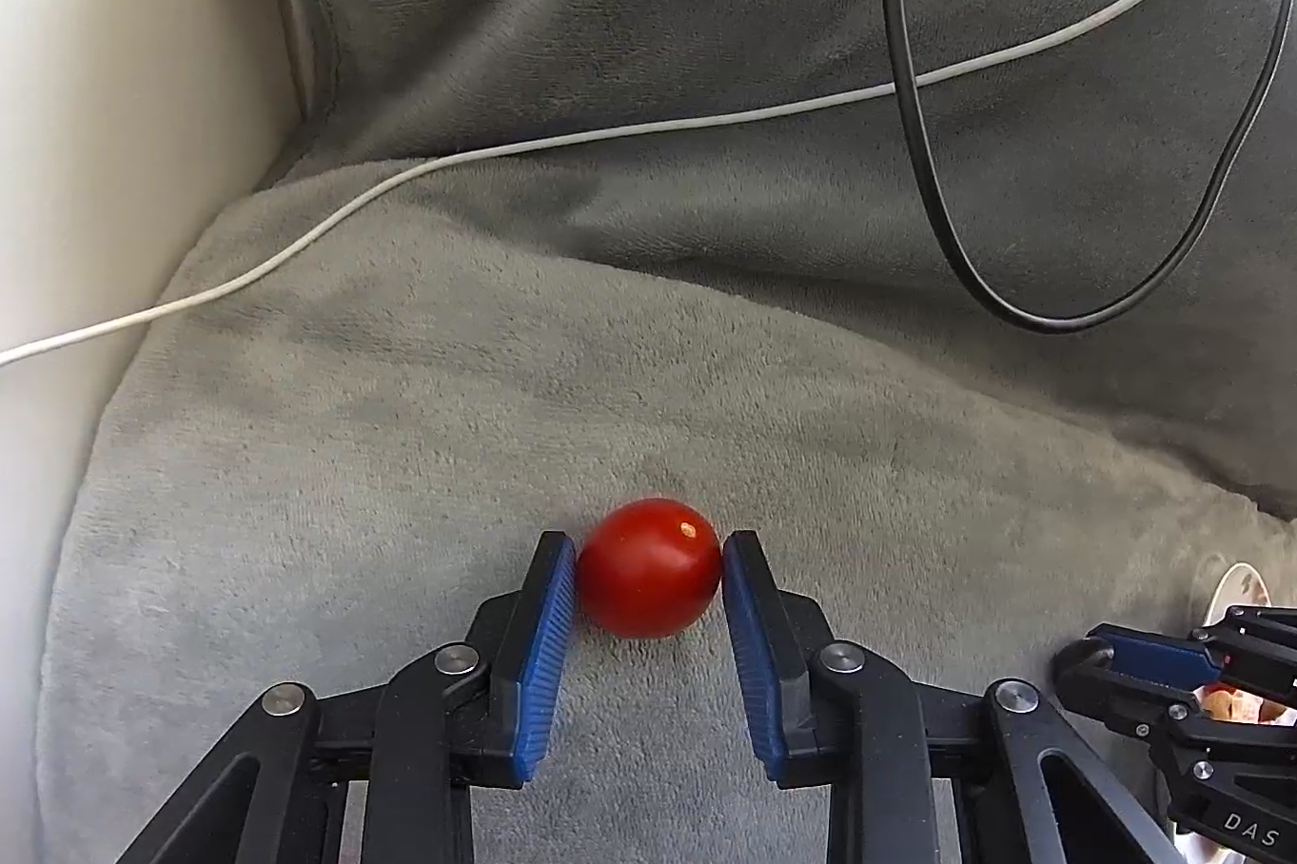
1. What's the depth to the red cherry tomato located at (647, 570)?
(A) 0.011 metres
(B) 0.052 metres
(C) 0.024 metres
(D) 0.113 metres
D
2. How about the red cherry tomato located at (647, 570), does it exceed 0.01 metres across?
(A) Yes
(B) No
A
